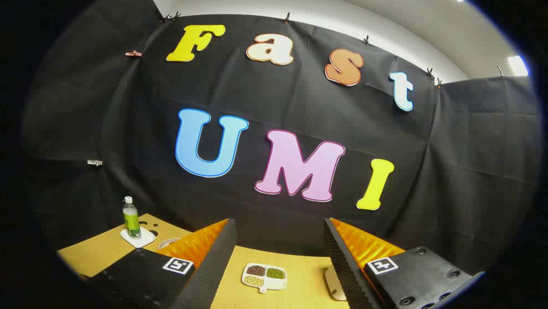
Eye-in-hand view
i need the depth for the surface at [407, 174]
(in cm)
=> Approximately 76.0cm.
Let me know the depth of the surface at [365, 44]. (in cm)
=> Approximately 70.7cm.
Where along the depth axis is the surface at [411, 133], counting from the camera? (in cm)
=> Approximately 74.3cm.
Estimate the camera's range to the surface at [217, 128]. (in cm)
=> Approximately 73.5cm.
At what distance from the camera does the surface at [281, 69] appear? (in cm)
=> Approximately 71.7cm.
Does the surface at [373, 57] sit beyond the 200cm mark from the camera? Answer yes or no.
=> No.
